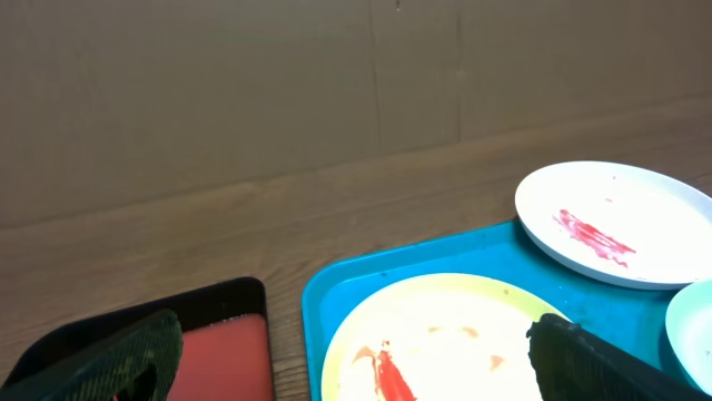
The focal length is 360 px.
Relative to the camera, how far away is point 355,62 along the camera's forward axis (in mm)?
565

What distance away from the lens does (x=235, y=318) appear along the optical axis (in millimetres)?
335

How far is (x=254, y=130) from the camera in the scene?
22.90 inches

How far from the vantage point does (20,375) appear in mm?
259

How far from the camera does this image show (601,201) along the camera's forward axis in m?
0.397

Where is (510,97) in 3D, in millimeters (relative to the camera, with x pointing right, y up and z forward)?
(270, 185, 639)

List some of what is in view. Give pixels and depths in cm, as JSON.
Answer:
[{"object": "tray", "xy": [335, 292], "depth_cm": 35.0}, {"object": "yellow-green plate", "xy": [445, 335], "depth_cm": 28.9}, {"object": "white plate", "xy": [623, 221], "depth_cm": 37.0}]

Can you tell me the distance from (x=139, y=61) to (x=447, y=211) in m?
0.477

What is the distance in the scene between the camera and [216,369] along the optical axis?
0.947ft

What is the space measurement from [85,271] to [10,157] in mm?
254

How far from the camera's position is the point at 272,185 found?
23.14 inches

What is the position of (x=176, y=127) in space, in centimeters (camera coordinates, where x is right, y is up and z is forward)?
(-28.2, 11.5, 55.7)

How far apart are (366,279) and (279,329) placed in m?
0.095

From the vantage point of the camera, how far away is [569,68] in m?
0.636

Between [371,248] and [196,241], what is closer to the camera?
[371,248]

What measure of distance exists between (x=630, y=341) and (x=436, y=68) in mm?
465

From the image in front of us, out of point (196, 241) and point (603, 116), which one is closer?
point (196, 241)

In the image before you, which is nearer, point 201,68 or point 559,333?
point 559,333
